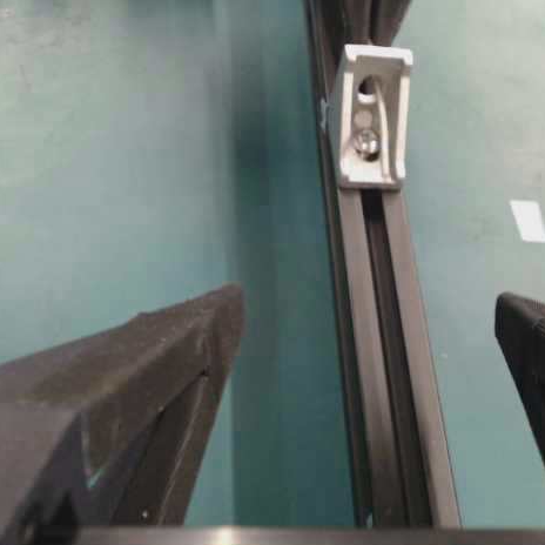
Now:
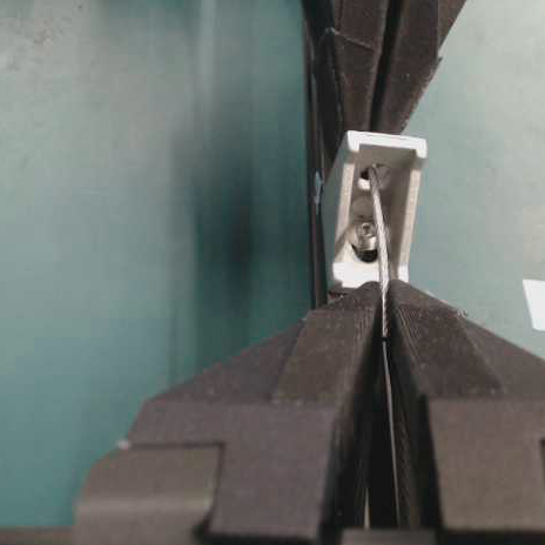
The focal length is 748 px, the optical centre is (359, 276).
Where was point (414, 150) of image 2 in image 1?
[402, 59]
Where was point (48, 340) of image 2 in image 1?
[101, 253]
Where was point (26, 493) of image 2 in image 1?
hidden
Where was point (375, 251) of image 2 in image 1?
[375, 153]
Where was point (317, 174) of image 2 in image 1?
[322, 100]
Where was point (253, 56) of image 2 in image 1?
[261, 29]
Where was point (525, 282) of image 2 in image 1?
[512, 203]
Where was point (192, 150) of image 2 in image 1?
[213, 104]
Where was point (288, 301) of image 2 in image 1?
[304, 220]
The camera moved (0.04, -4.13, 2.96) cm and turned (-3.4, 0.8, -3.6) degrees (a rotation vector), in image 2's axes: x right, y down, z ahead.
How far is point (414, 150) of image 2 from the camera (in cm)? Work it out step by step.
In image 1: (402, 59)
Lens distortion: small
With the camera's turn undone = (402, 59) rotated by (3.4, -0.8, 3.6) degrees = (407, 13)
Shift in y = 13 - 150 = -137 px
Pixels from centre = 13 - 276 = -263 px
Depth = (focal length * move down - pixels from centre * move ahead) / shift = (748 * (-4.13) - (-263) * 2.96) / (-137) = (-3089.24 - (-778.48)) / (-137) = -2310.76 / (-137) = 16.9 cm
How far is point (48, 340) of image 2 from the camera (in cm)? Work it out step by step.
In image 1: (101, 253)
Lens distortion: small
With the camera's turn undone = (101, 253) rotated by (3.4, -0.8, 3.6) degrees = (92, 192)
Shift in y = 192 - 340 = -148 px
Pixels from centre = 192 - 276 = -84 px
Depth = (focal length * move down - pixels from centre * move ahead) / shift = (748 * (-4.13) - (-84) * 2.96) / (-148) = (-3089.24 - (-248.64)) / (-148) = -2840.6 / (-148) = 19.2 cm
